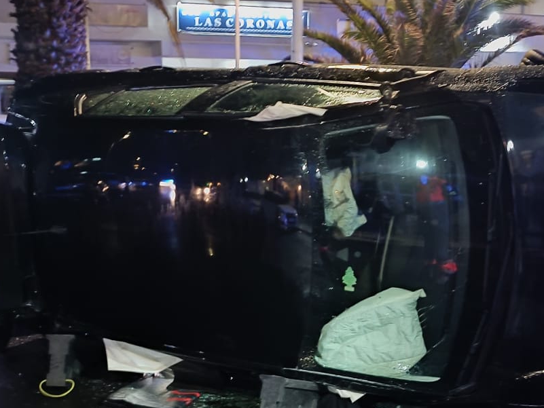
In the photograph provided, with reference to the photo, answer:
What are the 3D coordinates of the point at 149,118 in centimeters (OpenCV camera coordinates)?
(-69, -48, 447)

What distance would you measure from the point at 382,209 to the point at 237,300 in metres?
1.05

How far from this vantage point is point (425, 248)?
443 centimetres

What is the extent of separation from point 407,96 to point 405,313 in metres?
1.17

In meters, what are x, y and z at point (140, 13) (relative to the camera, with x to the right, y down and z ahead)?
(-4.14, -6.02, 25.29)

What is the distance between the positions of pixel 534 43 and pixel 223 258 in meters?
26.1

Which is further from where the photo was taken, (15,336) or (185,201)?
(15,336)

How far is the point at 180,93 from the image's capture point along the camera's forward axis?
4.84m

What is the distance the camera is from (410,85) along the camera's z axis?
13.3 feet

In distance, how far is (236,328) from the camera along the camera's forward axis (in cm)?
416

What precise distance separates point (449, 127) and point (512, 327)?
3.51 ft

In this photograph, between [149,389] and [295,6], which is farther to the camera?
[295,6]

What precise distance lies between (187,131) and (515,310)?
6.46 ft

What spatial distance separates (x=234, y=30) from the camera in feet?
80.4

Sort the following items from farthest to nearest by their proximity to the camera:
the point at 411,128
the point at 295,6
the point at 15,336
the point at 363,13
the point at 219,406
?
the point at 363,13 > the point at 295,6 > the point at 15,336 > the point at 219,406 > the point at 411,128

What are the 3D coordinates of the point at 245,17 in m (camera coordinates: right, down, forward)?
(-0.81, -5.91, 25.17)

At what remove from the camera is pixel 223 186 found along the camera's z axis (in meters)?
4.10

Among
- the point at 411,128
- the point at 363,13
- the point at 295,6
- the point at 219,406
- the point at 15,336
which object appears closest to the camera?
the point at 411,128

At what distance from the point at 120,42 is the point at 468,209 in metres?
22.9

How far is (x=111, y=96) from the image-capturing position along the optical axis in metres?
4.88

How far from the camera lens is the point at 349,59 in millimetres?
14975

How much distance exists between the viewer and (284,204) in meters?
3.96

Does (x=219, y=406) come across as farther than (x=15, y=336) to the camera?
No
